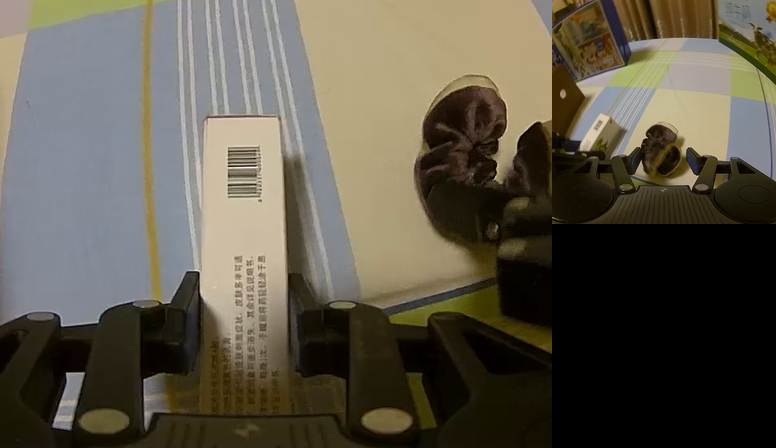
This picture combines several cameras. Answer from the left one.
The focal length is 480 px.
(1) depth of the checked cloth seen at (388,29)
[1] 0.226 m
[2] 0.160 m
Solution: 1
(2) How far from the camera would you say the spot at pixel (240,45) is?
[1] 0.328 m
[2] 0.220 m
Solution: 2
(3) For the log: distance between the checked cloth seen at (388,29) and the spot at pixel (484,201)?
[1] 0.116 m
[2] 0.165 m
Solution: 1
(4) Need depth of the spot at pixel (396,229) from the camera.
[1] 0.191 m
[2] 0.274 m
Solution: 1
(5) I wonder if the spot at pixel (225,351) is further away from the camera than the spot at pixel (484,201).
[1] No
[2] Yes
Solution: 1
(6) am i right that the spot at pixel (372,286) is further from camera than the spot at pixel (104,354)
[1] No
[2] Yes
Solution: 2
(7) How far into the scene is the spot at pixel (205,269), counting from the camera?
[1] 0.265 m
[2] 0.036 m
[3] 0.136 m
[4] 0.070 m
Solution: 3
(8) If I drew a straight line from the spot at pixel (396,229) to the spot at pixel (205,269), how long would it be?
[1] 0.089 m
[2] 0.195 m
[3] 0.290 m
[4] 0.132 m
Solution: 1
